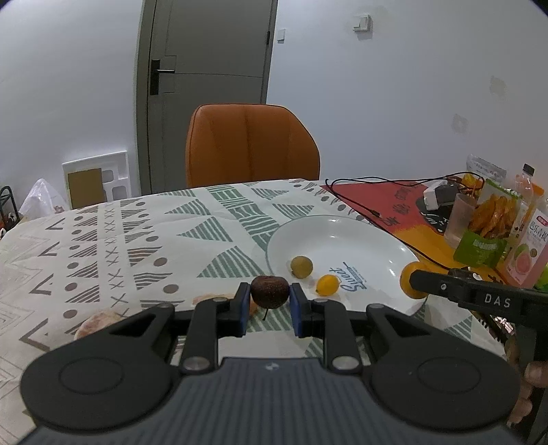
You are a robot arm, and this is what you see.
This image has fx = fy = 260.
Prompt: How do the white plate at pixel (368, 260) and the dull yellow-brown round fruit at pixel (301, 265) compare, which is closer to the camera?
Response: dull yellow-brown round fruit

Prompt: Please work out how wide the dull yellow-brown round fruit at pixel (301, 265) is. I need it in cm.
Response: 2.6

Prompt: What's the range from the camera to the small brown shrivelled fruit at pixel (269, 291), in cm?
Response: 13.9

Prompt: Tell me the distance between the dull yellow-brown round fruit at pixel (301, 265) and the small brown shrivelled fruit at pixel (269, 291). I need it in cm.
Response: 16.1

